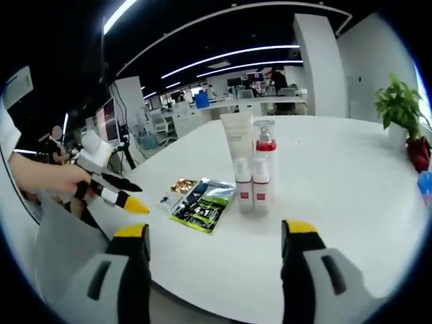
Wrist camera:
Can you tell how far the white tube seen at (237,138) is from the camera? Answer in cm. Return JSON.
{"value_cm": 25.8}
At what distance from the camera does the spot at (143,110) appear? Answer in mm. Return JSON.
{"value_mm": 3499}
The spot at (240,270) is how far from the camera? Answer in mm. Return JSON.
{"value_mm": 165}
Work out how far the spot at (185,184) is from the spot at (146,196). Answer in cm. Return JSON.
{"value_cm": 13.2}
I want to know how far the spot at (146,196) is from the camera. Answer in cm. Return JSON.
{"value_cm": 39.2}
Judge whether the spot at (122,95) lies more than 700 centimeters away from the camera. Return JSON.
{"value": false}
